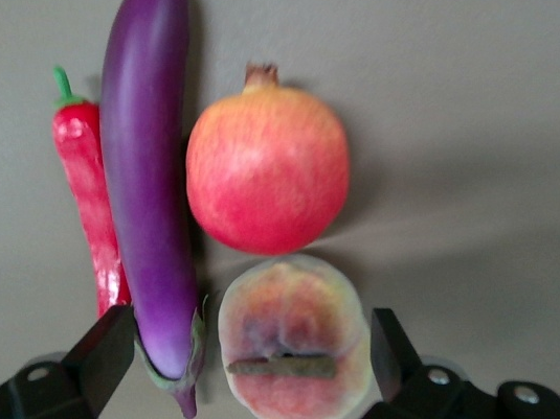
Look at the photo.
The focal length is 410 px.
If the camera photo were rotated 360 degrees, which side of the pomegranate seen at 269,153 would the eggplant seen at 148,45 appear on: left or right?
Left.
After rotating this photo by 180 degrees, is the peach seen at 294,332 to the left or right of the eggplant seen at 148,45?
Left.
Scanning the photo from top to bottom, which of the pomegranate seen at 269,153 or the eggplant seen at 148,45 would you reach first?
The eggplant.
